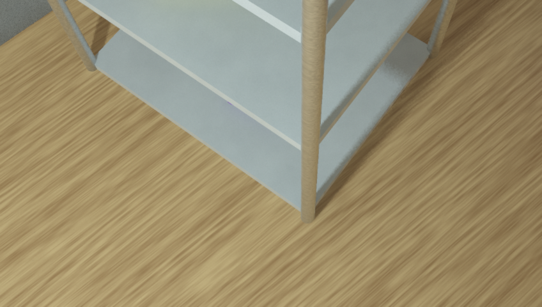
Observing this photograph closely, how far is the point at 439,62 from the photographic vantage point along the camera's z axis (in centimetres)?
69.5

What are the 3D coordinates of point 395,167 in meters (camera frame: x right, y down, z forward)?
(0.117, 0.013, 0.656)

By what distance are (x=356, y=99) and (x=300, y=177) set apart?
96mm

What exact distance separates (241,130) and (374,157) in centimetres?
12.8

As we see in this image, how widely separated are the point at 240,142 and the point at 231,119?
0.026 m

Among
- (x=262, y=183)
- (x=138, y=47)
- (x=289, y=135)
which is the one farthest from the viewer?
(x=138, y=47)

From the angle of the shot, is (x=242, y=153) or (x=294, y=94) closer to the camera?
(x=294, y=94)

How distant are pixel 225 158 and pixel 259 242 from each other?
0.087 m

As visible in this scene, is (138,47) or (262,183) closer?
(262,183)

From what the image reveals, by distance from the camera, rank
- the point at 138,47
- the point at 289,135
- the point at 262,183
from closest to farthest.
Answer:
the point at 289,135 → the point at 262,183 → the point at 138,47

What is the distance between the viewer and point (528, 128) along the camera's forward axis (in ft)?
2.183

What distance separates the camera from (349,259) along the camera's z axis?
0.625 meters

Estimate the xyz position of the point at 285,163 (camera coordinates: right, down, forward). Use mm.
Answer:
(13, 9, 651)

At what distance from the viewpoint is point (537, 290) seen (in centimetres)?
60.9

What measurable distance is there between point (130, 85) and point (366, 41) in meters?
0.265

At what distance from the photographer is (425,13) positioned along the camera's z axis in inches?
28.24

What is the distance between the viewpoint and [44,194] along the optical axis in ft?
2.165

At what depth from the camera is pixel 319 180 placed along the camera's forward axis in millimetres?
644

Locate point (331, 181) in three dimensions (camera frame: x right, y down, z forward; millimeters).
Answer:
(55, 25, 643)

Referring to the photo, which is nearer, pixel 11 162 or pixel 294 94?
pixel 294 94

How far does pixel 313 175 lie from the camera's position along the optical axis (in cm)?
52.4

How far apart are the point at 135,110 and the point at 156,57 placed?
5.8 cm

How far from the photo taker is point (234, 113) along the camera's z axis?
672 mm
